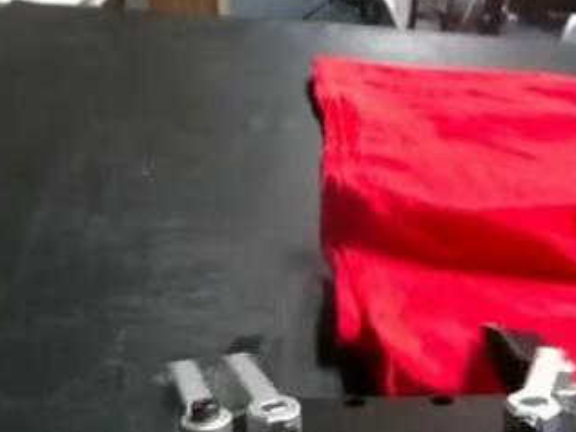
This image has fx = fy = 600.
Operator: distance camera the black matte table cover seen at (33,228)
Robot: approximately 29.2cm
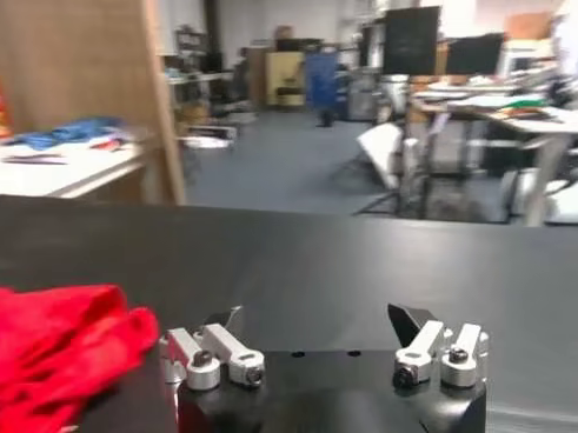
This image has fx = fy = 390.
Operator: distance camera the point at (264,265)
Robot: approximately 48.9cm
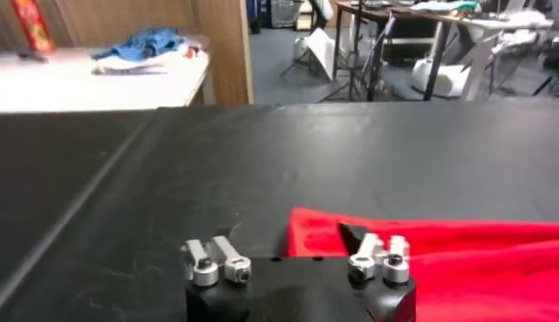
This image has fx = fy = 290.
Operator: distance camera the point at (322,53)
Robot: approximately 304.4cm
